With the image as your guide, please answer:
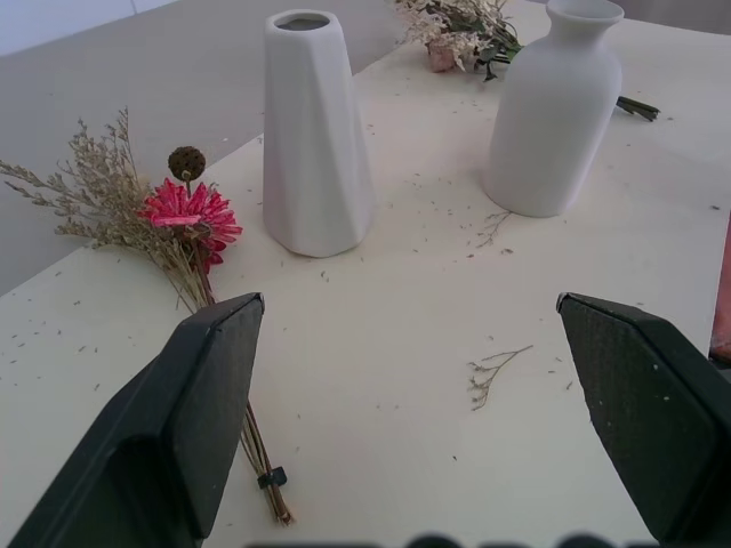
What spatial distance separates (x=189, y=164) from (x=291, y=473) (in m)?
0.24

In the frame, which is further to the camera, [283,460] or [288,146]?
[288,146]

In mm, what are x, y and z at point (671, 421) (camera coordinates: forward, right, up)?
(66, 45, -21)

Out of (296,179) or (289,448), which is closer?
(289,448)

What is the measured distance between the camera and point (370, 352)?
10.40 inches

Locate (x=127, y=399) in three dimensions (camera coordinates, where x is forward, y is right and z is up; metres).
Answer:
(0.064, -0.034, -0.017)

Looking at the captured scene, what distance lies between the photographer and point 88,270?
0.31 m

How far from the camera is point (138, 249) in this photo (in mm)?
312

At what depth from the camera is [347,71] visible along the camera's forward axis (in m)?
0.25

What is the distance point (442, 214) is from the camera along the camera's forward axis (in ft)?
1.15

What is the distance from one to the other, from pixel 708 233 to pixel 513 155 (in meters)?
0.16

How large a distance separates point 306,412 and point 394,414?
0.05m

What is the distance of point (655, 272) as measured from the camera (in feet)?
1.01

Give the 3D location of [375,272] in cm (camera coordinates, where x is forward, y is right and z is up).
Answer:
(30.7, 0.6, 0.3)

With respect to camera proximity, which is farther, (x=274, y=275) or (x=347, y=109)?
(x=274, y=275)

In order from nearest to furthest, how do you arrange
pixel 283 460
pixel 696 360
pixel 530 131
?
pixel 696 360 < pixel 283 460 < pixel 530 131

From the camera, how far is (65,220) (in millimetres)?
336

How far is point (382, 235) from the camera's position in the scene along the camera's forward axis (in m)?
0.33

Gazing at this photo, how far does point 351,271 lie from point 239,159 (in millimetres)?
164

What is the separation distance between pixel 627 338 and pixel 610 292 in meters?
0.25

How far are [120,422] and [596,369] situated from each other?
8.3 cm

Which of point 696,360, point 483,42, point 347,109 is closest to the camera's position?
point 696,360

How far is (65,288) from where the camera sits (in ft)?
0.97
